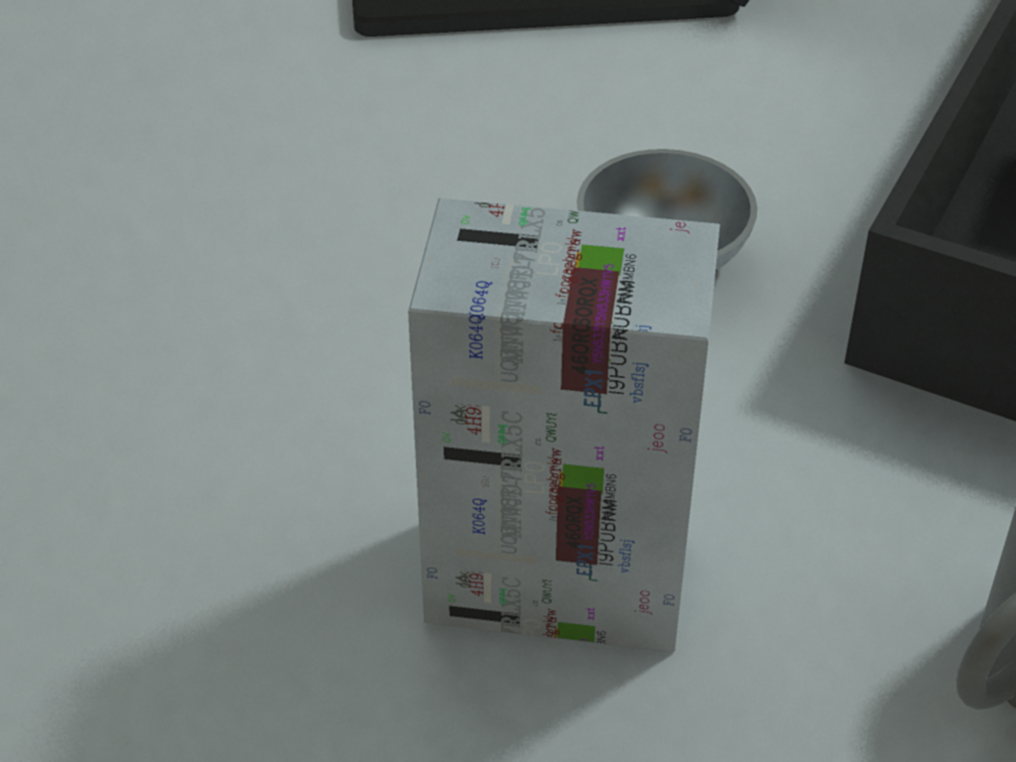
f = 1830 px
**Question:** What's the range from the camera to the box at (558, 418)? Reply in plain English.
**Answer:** Along the camera's viewing axis, the box at (558, 418) is 600 millimetres out.

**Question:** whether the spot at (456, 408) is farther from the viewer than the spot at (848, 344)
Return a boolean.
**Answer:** False

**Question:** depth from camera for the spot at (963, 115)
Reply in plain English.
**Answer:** Relative to the camera, the spot at (963, 115) sits at a depth of 810 millimetres.

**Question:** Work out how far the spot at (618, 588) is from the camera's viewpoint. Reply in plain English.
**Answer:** Seen from the camera, the spot at (618, 588) lies at a depth of 658 millimetres.

